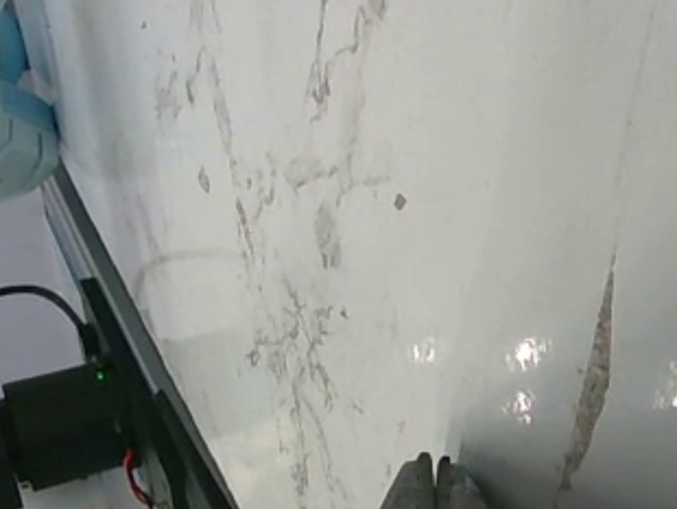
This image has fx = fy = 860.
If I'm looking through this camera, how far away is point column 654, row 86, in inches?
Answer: 3.4 inches
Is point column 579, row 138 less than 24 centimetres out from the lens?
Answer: Yep
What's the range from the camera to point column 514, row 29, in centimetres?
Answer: 10.8 centimetres
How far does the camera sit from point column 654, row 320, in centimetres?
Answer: 9.3 centimetres
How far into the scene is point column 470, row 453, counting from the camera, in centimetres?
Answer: 14.0 centimetres
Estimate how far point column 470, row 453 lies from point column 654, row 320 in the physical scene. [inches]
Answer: 2.2 inches
